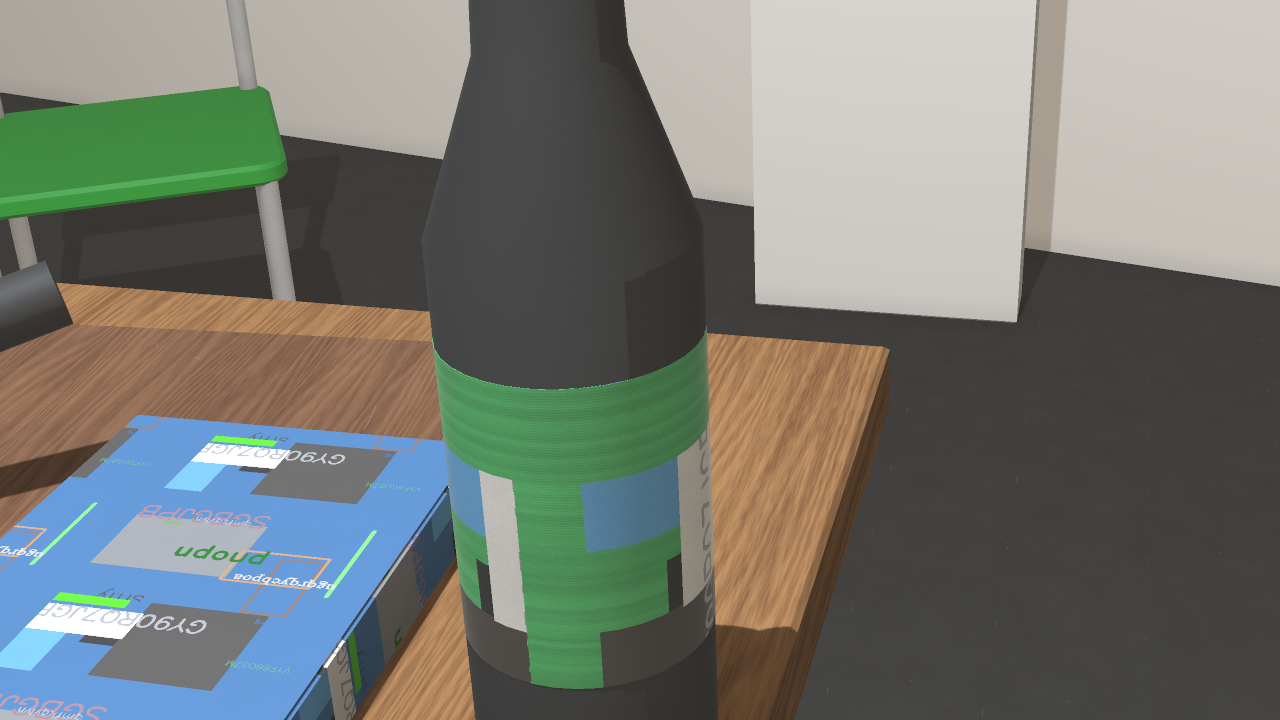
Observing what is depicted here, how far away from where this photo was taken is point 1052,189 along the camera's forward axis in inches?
115.76

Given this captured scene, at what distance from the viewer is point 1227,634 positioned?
1.922m

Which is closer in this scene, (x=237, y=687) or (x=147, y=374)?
(x=237, y=687)

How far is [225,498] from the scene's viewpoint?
47.8 centimetres

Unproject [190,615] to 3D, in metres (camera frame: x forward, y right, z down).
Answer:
(0.424, -0.117, 0.067)

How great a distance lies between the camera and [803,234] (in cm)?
275.3

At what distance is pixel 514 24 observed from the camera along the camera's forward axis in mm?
312

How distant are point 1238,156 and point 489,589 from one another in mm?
2640

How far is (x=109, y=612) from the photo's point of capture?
0.427m

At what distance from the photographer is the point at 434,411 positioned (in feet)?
1.879

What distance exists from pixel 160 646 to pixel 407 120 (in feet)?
10.825

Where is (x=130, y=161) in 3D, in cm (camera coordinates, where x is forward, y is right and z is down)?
(224.8, -70.5, -27.5)

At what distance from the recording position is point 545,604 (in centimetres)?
35.3

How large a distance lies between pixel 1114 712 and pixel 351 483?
4.916 feet

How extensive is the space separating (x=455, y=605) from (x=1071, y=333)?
234.3 centimetres

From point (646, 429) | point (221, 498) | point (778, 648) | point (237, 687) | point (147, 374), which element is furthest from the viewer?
point (147, 374)

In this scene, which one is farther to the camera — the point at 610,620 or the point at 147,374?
the point at 147,374

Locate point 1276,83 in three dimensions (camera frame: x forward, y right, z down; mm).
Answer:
(2672, 1047, -455)

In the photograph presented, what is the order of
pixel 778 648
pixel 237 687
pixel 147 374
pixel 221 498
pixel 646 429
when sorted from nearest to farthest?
1. pixel 646 429
2. pixel 237 687
3. pixel 778 648
4. pixel 221 498
5. pixel 147 374

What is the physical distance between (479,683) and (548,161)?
132 millimetres

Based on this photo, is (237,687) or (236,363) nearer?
(237,687)

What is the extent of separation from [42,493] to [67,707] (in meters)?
0.158

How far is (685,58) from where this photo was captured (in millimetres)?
3210
